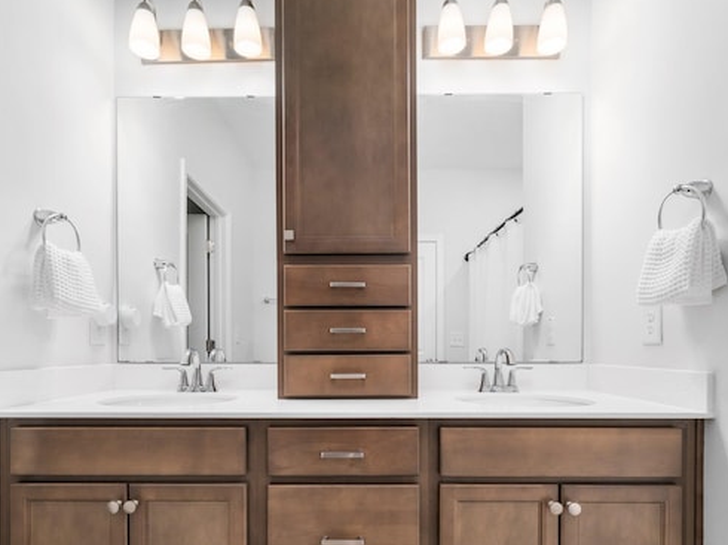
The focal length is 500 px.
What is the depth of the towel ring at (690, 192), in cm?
130.1
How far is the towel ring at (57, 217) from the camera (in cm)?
154.3
